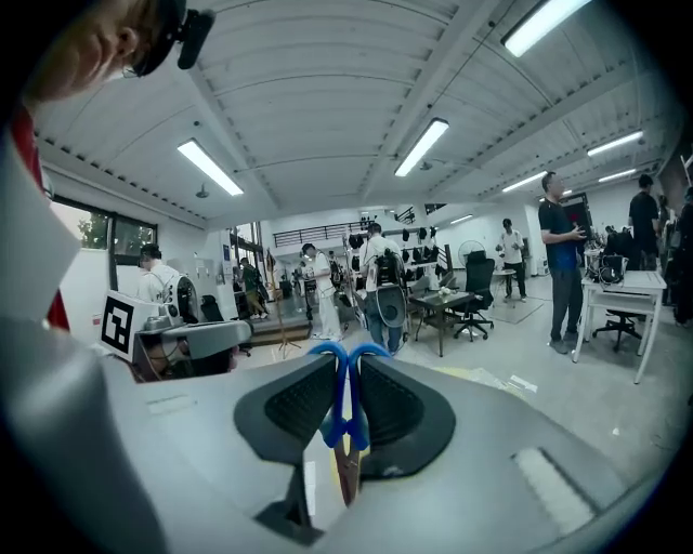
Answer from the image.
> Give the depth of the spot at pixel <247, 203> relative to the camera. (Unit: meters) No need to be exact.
Around 3.0 metres
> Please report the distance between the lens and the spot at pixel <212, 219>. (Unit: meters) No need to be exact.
Around 3.2 metres
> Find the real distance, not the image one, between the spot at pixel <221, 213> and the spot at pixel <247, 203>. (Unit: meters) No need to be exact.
Around 0.8 metres
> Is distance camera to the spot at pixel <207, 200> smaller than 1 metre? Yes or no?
No
